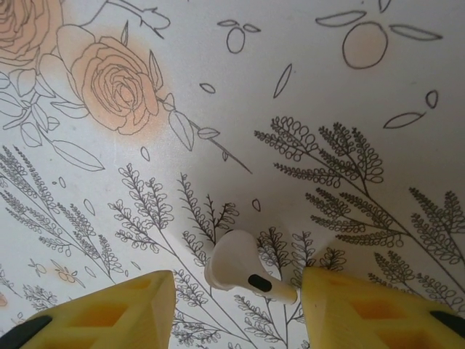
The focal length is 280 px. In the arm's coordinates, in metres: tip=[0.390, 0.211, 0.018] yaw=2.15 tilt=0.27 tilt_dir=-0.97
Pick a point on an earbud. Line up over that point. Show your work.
Earbud: at (235, 265)
Going straight down, the gripper lands at: (242, 270)
Offset right in the picture ≈ 0.001 m
Offset up in the picture ≈ 0.015 m
Picture right, in the arm's axes = (cos(yaw), sin(yaw)) = (cos(2.15), sin(2.15)) = (-0.547, 0.837)
Picture up, in the arm's axes = (-sin(yaw), cos(yaw)) = (-0.837, -0.547)
Move = offset right × picture right + offset up × picture up = 0.001 × (-0.547, 0.837) + 0.015 × (-0.837, -0.547) = (-0.013, -0.007) m
New position = tip + move = (0.390, 0.211) + (-0.013, -0.007) = (0.377, 0.204) m
Distance to move = √((-0.013)² + (-0.007)²) = 0.015 m
Lined up already (within 0.02 m)? 0.015 < 0.02, so yes
